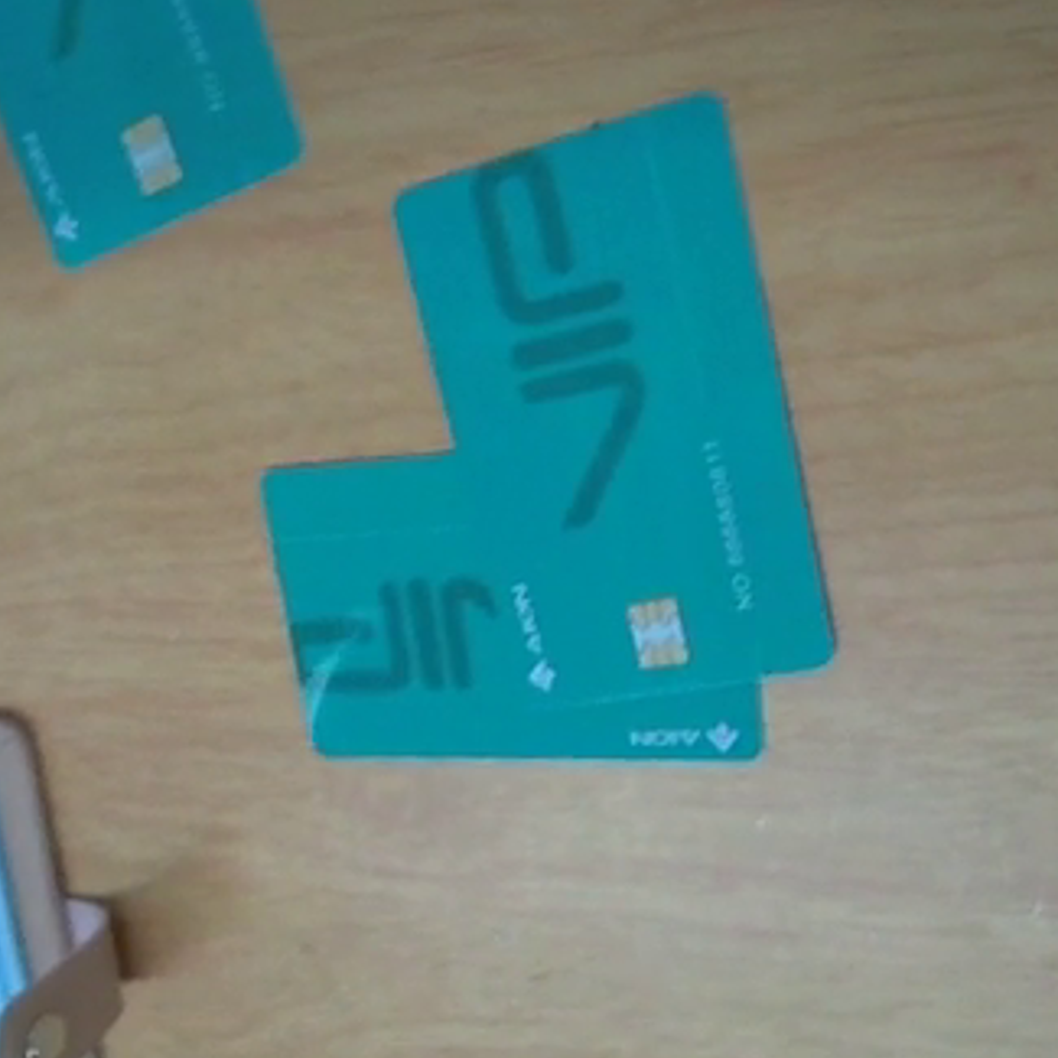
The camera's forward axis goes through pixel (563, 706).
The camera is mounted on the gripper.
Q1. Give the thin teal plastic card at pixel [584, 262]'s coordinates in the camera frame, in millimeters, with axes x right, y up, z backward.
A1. [3, 66, -191]

